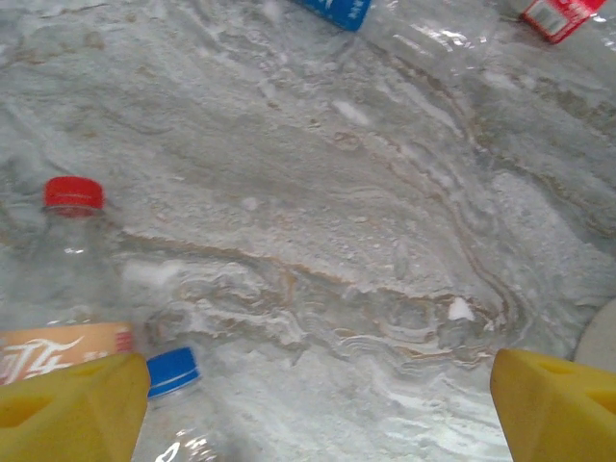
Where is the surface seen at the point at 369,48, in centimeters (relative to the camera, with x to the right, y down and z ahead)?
(4.9, -15.9, 32.7)

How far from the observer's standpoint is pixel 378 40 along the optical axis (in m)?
0.331

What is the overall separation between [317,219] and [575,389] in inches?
8.74

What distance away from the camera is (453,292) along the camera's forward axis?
0.293 metres

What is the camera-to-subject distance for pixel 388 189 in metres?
0.300

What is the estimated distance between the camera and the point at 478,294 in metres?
0.297

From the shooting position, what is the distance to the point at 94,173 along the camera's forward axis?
256mm

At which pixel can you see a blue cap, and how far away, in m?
[173, 372], 0.200 m

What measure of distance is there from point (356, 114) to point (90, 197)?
204mm

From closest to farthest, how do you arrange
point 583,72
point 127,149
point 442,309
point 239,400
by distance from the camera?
point 239,400
point 127,149
point 442,309
point 583,72

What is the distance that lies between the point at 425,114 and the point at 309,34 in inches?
4.72

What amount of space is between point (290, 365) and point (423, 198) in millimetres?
165

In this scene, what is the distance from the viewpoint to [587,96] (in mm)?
370

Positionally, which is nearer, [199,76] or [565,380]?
[565,380]

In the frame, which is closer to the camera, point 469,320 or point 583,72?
point 469,320

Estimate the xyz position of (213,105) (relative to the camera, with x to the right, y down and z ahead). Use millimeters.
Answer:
(-75, -95, 285)

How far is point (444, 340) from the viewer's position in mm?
282

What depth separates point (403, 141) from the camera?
314mm
